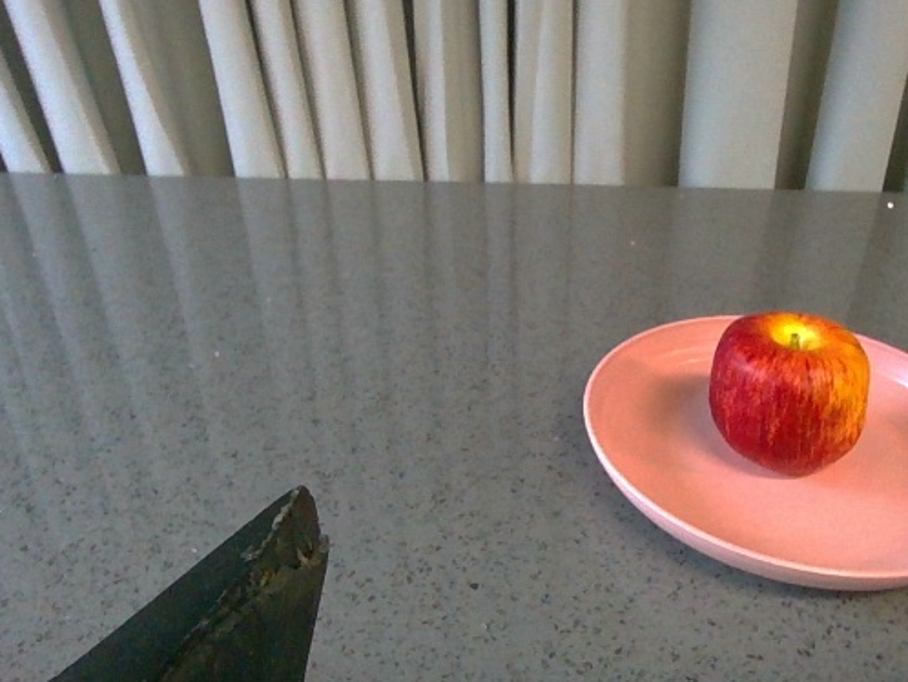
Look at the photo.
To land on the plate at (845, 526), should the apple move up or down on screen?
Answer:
down
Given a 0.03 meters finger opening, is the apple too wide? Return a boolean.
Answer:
true
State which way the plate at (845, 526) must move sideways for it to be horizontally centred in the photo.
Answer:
left
